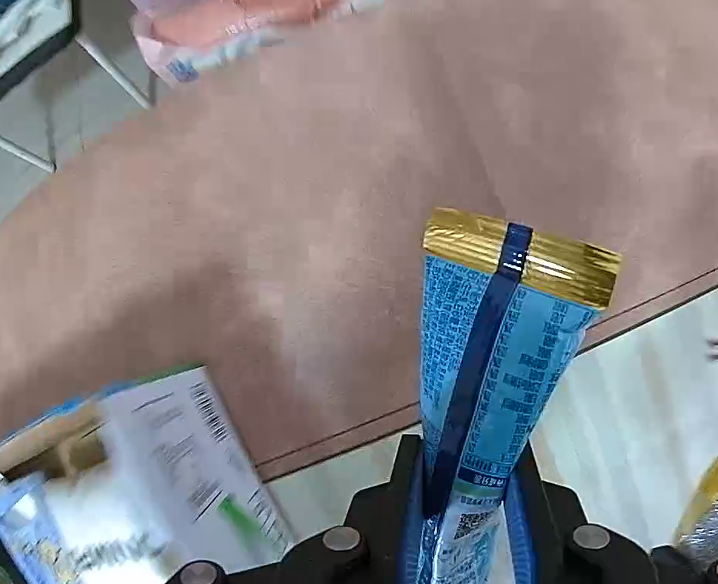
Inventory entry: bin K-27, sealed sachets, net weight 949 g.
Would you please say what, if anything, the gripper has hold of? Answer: The gripper is holding a narrow blue packet with a gold end and a dark blue stripe down it.
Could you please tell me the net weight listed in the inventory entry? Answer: The listed net weight is 949 g.
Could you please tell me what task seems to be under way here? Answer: Picking up a packet
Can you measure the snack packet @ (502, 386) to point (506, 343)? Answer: 1.0 centimeters.
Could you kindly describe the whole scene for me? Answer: A black gripper holds a blue and gold packet above a brownish-pink surface with a stitched-looking edge. A white box with a barcode and some packaging is at the lower left, and a pink package is near the top. Pale flooring shows at the lower right, along with part of a yellow and silvery item at the edge.
